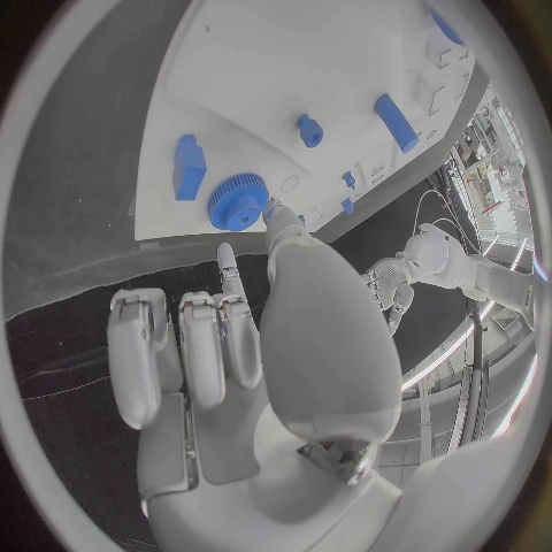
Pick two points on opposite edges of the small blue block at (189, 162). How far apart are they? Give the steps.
Physical size ≈ 3.3 cm
Endpoints: (189, 135), (189, 200)
Size in pixels = 200 - 135 = 65 px
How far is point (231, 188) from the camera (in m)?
0.122
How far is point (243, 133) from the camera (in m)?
0.089
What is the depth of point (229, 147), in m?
0.094
